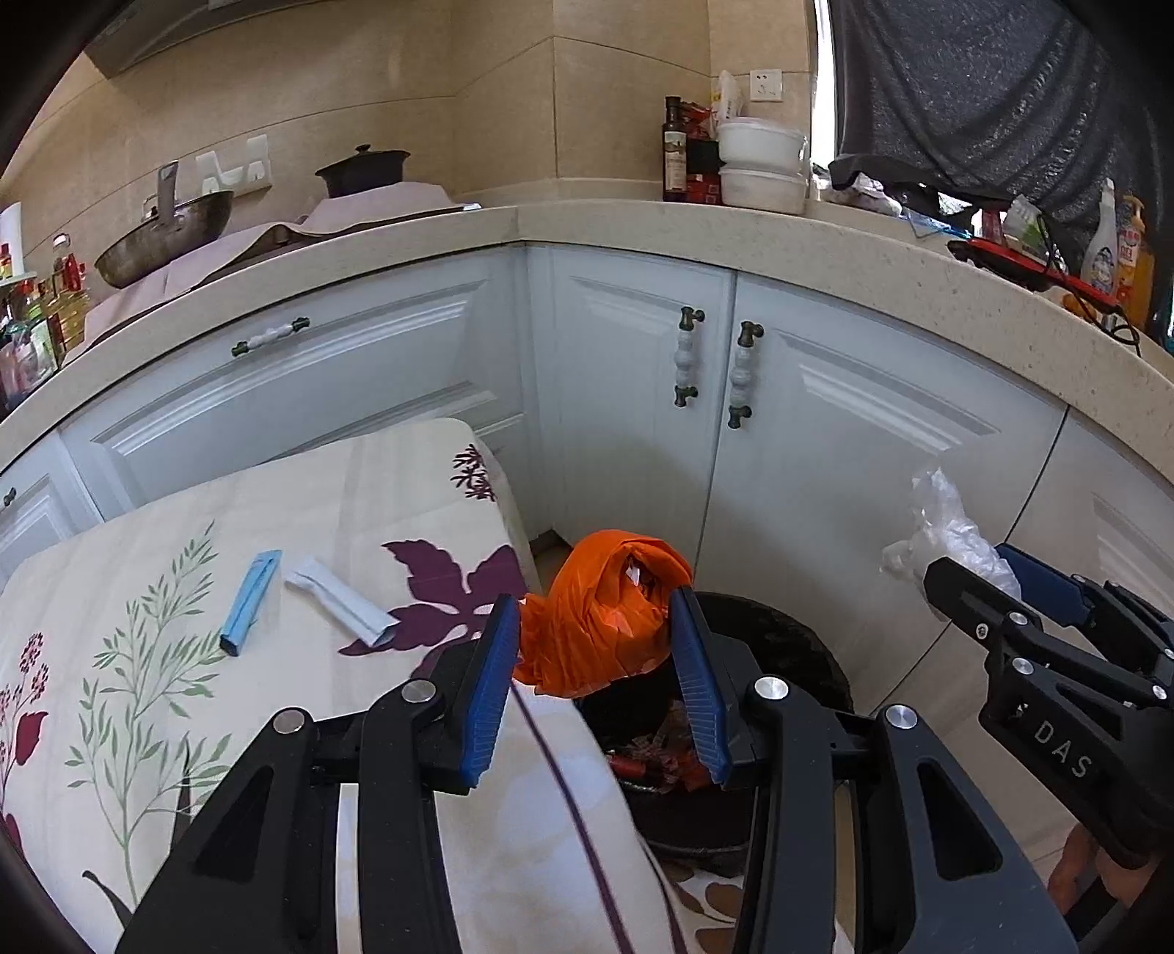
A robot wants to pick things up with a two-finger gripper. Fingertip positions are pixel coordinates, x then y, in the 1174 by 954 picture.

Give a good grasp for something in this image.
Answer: [[312, 623], [360, 576]]

